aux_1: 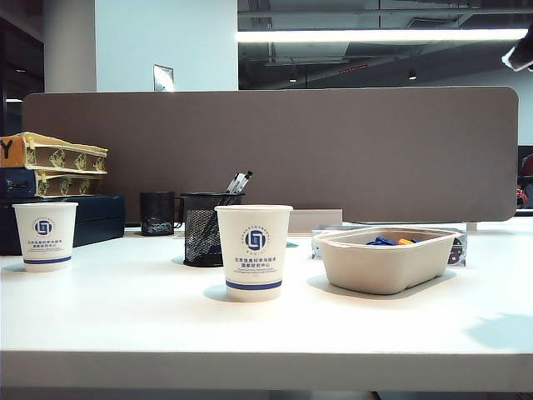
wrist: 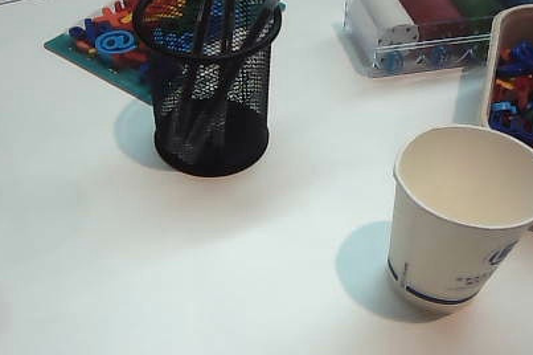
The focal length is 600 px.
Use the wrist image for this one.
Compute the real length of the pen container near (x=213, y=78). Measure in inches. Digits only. 4
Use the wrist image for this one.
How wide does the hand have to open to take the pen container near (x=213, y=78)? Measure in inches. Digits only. 3
